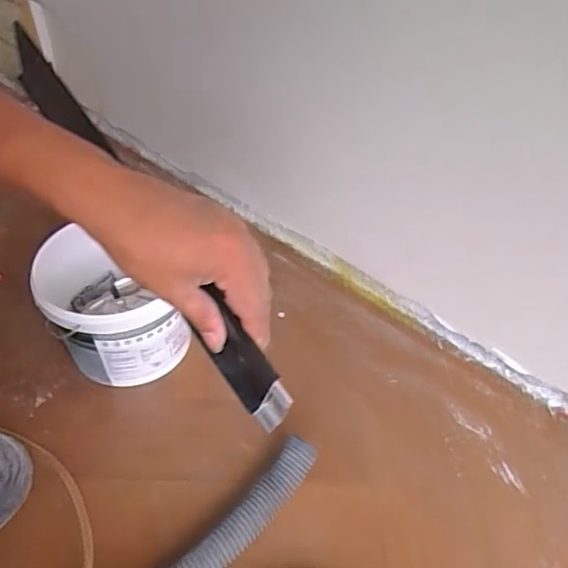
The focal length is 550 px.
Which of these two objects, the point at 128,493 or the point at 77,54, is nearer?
the point at 128,493

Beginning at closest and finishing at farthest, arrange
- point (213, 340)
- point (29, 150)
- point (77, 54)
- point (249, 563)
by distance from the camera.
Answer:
1. point (29, 150)
2. point (213, 340)
3. point (249, 563)
4. point (77, 54)

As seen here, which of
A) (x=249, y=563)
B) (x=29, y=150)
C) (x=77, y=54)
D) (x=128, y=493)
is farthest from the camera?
(x=77, y=54)

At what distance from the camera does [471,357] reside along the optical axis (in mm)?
780

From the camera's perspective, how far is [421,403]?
2.356 feet

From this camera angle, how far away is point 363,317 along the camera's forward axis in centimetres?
81.9

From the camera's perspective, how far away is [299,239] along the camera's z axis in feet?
2.991

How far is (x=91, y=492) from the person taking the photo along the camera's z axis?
0.636 m

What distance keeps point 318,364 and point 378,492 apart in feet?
0.609

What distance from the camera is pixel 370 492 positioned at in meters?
0.641

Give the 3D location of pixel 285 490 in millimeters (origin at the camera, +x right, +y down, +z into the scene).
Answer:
(1, 226, 604)

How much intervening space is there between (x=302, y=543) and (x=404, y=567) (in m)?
0.110

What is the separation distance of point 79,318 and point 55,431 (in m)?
0.164

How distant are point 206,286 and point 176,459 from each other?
14.19 inches

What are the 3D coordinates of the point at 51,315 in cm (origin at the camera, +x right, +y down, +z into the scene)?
(-26.2, 3.6, 61.9)

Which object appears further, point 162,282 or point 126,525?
point 126,525

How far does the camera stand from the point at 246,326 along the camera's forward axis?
36.9cm

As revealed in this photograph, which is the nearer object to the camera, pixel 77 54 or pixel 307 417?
pixel 307 417

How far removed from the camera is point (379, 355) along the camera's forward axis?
0.771m

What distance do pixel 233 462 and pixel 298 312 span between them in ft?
0.833

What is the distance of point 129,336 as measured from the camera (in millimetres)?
649

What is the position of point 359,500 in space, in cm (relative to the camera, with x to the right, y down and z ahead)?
(8.7, 24.9, 63.4)

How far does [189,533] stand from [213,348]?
32.1 cm
